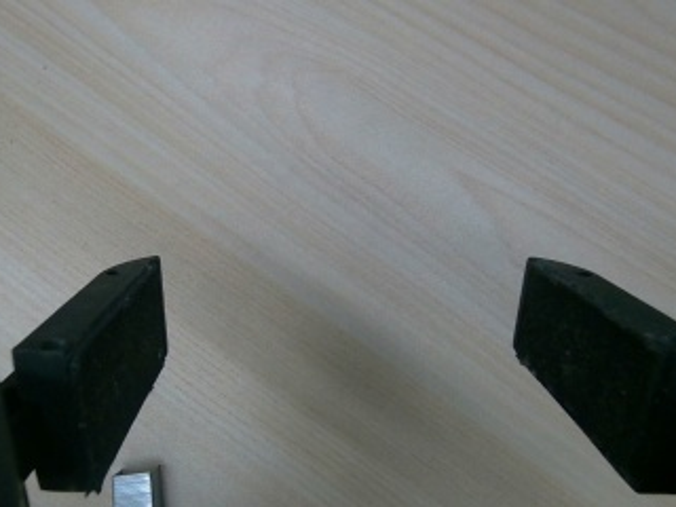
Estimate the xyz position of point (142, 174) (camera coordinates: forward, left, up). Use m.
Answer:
(0.160, 0.071, 0.029)

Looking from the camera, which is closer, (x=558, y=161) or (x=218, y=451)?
(x=218, y=451)

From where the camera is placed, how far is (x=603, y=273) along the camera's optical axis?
0.542 feet

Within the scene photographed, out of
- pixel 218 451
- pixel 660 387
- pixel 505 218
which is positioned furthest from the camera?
pixel 505 218

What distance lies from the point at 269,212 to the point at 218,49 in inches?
2.65

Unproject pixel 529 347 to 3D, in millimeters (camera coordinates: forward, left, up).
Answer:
(97, -39, -19)

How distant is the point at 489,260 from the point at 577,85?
0.250 feet

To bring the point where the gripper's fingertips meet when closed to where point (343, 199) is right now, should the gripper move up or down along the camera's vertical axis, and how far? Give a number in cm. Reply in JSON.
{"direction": "up", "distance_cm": 2.5}

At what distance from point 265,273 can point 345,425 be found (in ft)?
0.186

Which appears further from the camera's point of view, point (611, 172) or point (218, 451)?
point (611, 172)

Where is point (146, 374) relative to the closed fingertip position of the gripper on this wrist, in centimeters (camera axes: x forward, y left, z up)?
(-2.7, 3.7, -1.7)

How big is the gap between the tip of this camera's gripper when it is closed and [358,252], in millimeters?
49

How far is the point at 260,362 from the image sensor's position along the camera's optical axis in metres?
0.152

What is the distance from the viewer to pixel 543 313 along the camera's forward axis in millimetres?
92

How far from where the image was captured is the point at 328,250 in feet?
0.525

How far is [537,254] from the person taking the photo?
0.165m

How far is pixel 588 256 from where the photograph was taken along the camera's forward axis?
0.544ft

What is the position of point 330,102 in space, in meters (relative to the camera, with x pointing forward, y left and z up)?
(0.170, 0.003, 0.056)

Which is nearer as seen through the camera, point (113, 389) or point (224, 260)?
point (113, 389)

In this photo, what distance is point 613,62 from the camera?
0.180 meters

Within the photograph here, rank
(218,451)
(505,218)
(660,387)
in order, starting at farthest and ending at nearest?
(505,218)
(218,451)
(660,387)

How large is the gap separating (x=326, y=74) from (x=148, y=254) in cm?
9.2

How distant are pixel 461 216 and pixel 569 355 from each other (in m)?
0.085

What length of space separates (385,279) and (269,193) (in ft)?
0.167

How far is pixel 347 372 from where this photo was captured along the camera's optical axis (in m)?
0.153

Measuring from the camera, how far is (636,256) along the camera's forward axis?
0.548 feet

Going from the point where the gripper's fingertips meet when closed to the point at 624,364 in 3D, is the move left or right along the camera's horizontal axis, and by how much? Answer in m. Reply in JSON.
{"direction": "right", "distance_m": 0.044}
